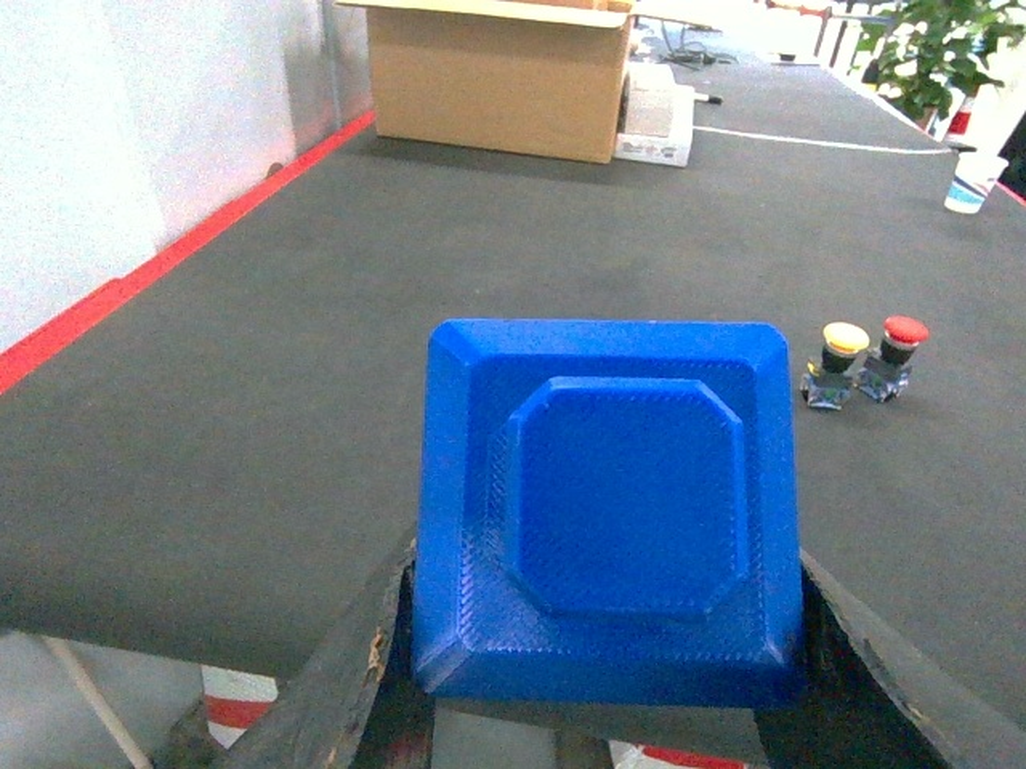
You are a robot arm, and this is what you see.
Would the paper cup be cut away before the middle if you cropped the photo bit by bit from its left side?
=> No.
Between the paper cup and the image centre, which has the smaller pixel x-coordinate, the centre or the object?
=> The centre.
